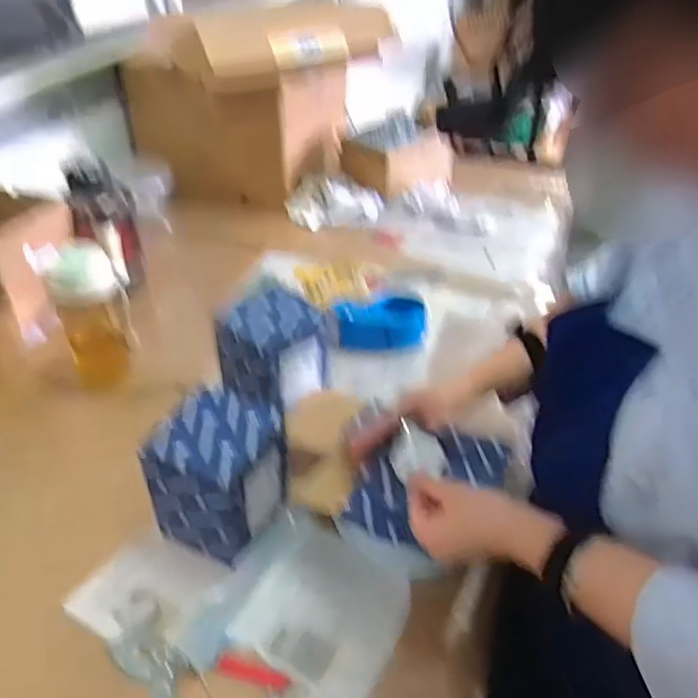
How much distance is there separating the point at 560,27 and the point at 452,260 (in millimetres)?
768

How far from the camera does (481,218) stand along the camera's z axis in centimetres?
125.9

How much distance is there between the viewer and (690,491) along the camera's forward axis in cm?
41.9

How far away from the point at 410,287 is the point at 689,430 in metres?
0.69

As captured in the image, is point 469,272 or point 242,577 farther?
point 469,272

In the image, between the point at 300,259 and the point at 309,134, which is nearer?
the point at 300,259

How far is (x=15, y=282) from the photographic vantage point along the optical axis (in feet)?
3.12

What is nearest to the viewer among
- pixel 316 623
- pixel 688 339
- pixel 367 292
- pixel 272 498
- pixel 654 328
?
pixel 688 339

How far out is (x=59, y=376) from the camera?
905 millimetres

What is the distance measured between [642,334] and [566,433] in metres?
0.10

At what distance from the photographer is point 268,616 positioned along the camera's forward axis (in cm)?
60.4

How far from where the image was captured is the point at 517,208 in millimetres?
1311

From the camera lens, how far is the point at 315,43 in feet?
3.55

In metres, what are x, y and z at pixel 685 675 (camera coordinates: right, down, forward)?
(0.204, 0.198, 0.384)

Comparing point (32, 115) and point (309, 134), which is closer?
point (32, 115)

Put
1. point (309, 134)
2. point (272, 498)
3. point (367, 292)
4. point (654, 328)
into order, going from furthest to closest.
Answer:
point (309, 134) > point (367, 292) > point (272, 498) > point (654, 328)

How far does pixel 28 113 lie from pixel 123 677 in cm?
92.1

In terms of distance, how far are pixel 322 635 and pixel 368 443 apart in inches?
7.83

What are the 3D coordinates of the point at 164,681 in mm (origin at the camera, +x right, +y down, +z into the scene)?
(-163, 294, 556)

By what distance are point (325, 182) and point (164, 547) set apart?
853mm

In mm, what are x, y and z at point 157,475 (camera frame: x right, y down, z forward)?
(-186, 122, 615)

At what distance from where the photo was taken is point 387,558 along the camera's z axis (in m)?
0.65

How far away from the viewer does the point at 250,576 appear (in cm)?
63.3
